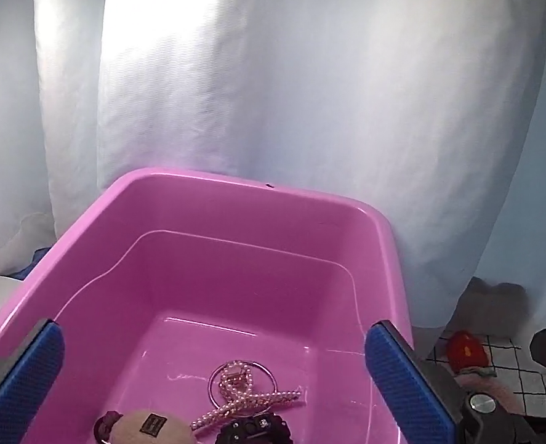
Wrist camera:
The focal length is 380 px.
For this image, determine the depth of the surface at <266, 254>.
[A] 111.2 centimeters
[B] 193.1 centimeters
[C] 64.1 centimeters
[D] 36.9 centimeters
[D] 36.9 centimeters
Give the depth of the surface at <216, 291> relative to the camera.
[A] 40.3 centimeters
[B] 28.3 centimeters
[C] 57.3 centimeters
[A] 40.3 centimeters
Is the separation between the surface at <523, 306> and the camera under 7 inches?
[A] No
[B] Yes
[A] No
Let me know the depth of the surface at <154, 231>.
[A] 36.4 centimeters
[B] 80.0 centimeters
[A] 36.4 centimeters
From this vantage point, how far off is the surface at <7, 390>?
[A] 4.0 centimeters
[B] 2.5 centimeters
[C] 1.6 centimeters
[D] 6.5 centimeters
[D] 6.5 centimeters
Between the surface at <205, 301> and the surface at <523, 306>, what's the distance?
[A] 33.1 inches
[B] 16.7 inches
[B] 16.7 inches
